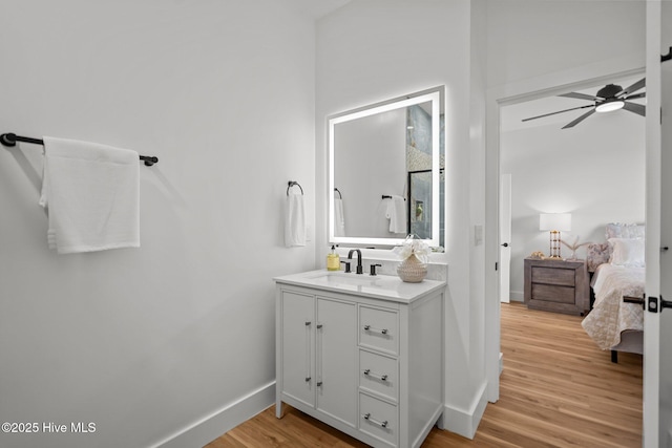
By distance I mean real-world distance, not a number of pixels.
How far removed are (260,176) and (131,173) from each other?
818 mm

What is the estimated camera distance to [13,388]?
1.17 m

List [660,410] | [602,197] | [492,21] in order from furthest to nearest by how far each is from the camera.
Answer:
[602,197] → [492,21] → [660,410]

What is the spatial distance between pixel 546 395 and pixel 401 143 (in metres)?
2.06

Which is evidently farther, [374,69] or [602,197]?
[602,197]

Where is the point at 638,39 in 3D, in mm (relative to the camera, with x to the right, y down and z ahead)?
(1568, -956, 1648)

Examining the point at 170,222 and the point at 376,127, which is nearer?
the point at 170,222

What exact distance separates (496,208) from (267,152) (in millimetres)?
1622

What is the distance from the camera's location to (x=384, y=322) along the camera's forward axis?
157cm

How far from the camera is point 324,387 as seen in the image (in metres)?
1.80

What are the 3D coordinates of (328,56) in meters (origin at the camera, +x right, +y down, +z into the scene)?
(-0.06, -1.32, 2.51)

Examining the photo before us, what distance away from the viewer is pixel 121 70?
1448mm

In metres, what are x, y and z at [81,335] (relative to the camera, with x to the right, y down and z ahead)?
(-1.06, 0.47, 1.33)

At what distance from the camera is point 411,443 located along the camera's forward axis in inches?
60.3

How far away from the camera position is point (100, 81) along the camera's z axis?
1.38m

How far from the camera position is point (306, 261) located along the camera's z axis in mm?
2498

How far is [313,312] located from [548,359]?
7.83 ft

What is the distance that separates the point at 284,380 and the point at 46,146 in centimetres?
168

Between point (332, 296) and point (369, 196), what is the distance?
949 mm

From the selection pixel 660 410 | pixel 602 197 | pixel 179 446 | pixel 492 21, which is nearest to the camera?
pixel 660 410

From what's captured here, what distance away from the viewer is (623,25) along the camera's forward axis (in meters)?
1.68

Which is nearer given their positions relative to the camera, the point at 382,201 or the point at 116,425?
the point at 116,425

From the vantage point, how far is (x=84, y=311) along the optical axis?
1.34 m
